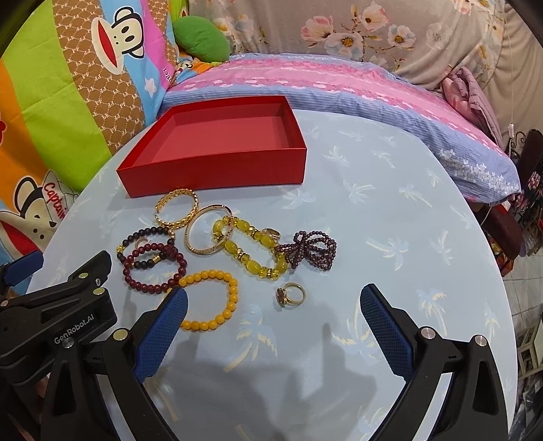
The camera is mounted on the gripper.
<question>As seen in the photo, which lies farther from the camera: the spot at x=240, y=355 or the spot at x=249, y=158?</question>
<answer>The spot at x=249, y=158 is deeper.</answer>
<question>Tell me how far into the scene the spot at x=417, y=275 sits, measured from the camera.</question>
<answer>Roughly 17.9 centimetres.</answer>
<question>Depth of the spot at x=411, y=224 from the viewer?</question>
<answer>Close to 22.4 centimetres.</answer>
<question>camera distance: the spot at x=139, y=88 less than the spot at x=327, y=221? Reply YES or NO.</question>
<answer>NO</answer>
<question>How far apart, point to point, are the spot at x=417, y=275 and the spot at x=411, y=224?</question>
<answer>About 7.2 centimetres, straight-line.</answer>
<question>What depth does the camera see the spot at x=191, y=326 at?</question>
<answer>15.1 centimetres, roughly.</answer>
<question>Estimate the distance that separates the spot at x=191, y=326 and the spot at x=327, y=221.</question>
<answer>Best guess: 16.8 centimetres.</answer>
